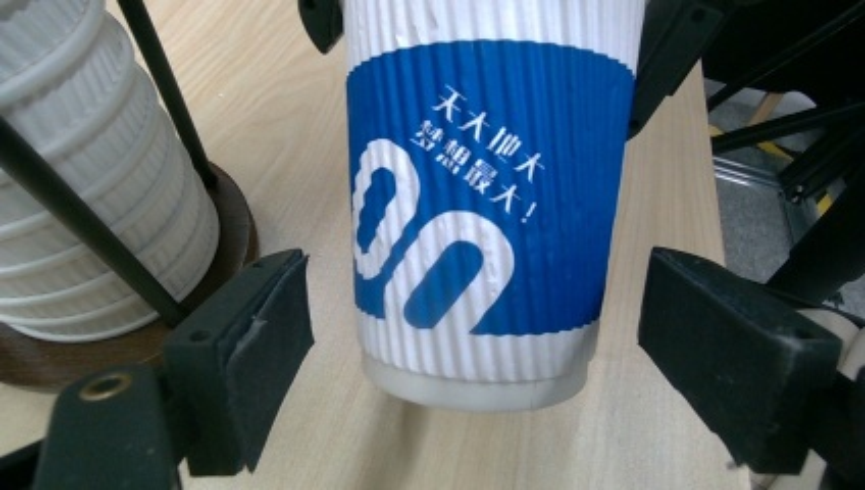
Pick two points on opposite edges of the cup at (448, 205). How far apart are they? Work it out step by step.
Physical size ≈ 5.3 cm
Endpoints: (351, 205), (615, 205)
Size in pixels = 615 − 351 = 264 px
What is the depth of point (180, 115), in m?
0.157
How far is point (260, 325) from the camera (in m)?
0.072
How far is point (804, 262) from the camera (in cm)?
41.3
